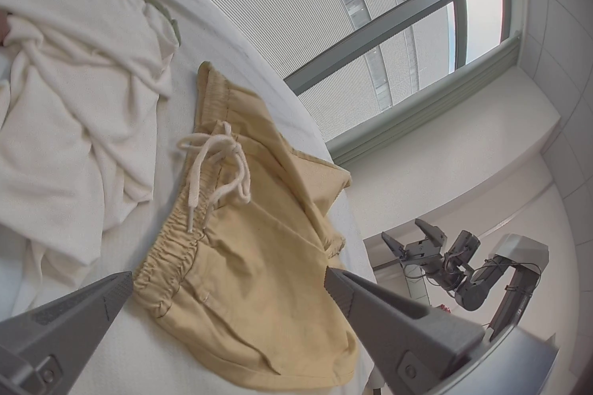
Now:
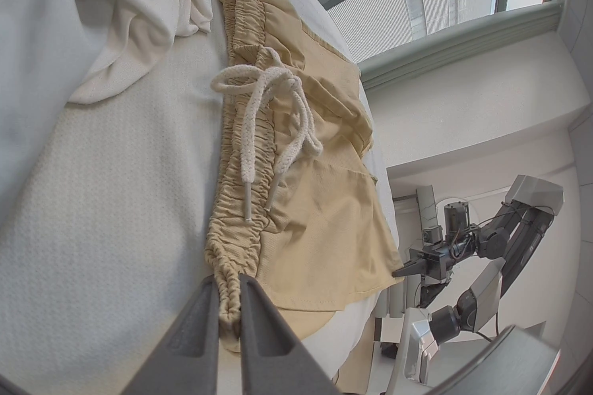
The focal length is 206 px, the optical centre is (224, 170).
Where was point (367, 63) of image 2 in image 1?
[338, 140]
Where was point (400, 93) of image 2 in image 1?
[371, 164]
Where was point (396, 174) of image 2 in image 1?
[373, 244]
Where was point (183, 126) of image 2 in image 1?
[112, 337]
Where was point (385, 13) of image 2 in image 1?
[353, 92]
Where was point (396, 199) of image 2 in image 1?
[377, 267]
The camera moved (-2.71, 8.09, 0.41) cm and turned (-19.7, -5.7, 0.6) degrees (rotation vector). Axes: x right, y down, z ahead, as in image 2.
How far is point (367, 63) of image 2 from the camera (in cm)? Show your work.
Same point in image 1: (338, 140)
Lens distortion: too large to triangulate
Depth by eye ≈ 137.7 cm
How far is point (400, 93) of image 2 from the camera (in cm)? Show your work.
Same point in image 1: (371, 164)
Lens distortion: too large to triangulate
Depth by eye ≈ 146.3 cm
